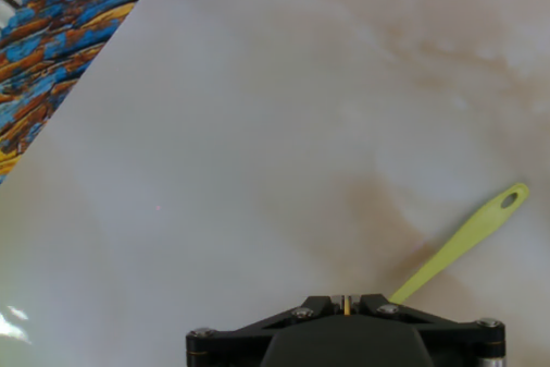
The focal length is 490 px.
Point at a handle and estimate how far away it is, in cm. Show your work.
Position in the image: (495, 212)
Edge pixels: (417, 290), (523, 184)
Apparent size = sqrt((523 - 417)^2 + (290 - 184)^2) = 150 px
Real size ≈ 10.1 cm
Depth = focal length * real size / apparent size = 490 * 10.1 / 150 = 33.0 cm
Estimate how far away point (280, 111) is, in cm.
31.5
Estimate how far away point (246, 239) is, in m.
0.328
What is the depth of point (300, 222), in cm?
32.8
